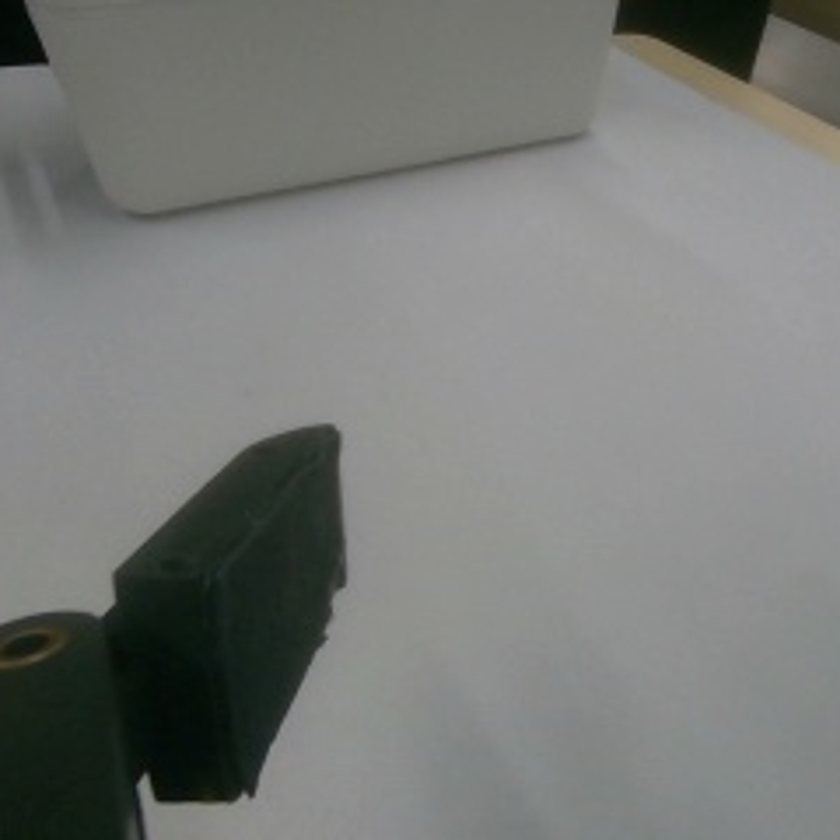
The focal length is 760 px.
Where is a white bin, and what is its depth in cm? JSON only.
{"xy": [243, 96], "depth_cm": 32.1}
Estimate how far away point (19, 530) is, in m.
0.214
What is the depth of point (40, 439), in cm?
23.9
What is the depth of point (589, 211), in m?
0.374
